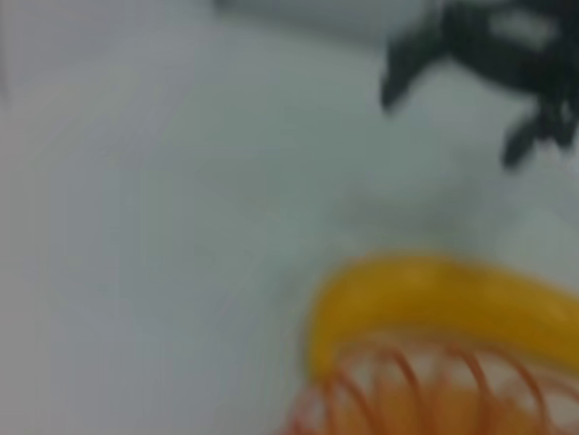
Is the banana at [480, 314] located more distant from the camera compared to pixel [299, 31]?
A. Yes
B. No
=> B. No
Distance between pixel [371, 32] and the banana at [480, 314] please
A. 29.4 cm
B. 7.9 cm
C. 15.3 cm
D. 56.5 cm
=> D. 56.5 cm
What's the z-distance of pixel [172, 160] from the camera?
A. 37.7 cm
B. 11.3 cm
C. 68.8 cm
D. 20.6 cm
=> C. 68.8 cm
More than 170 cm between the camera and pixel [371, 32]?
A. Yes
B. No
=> B. No
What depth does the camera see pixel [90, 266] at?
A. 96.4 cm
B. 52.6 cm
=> B. 52.6 cm
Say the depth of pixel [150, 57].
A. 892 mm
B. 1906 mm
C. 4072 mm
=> A. 892 mm
